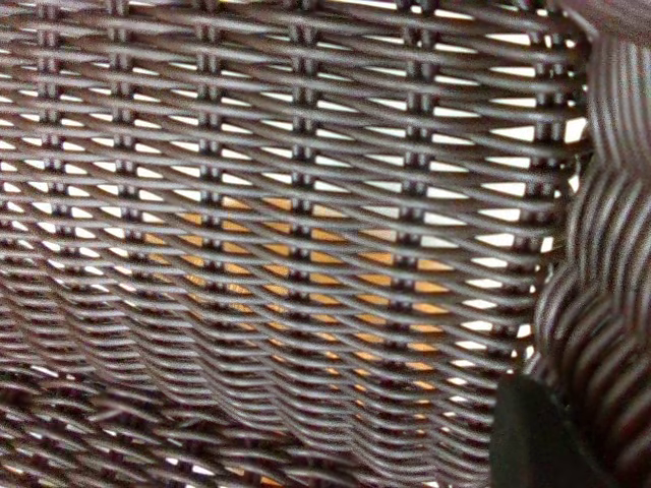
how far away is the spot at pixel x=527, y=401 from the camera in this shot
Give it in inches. About 4.3 in.
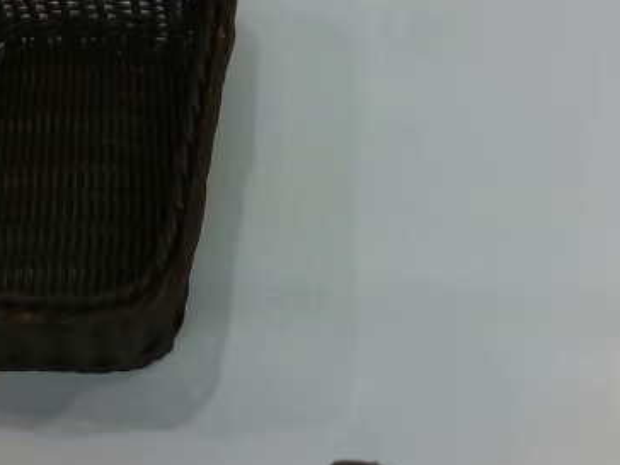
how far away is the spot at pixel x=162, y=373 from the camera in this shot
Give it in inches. About 20.6 in.
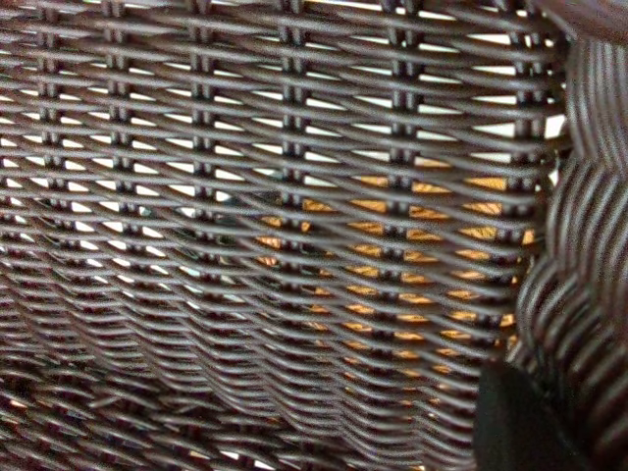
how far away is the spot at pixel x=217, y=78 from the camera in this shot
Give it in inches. About 6.8 in.
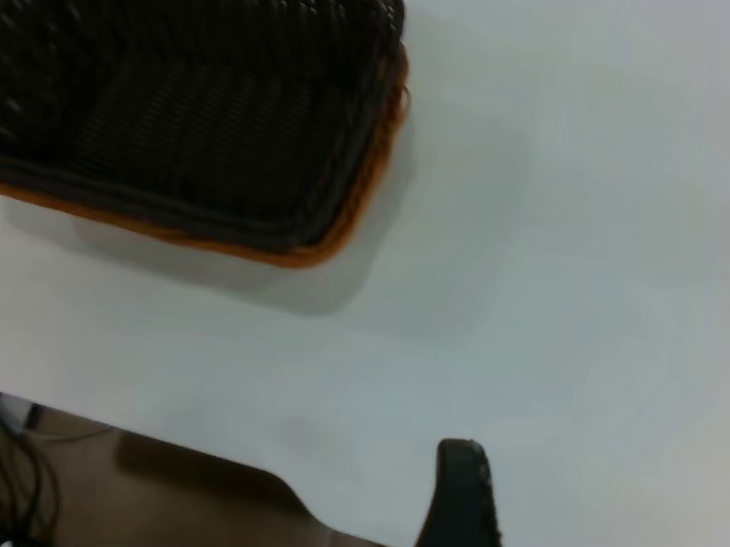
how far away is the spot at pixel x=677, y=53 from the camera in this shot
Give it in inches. About 24.5 in.
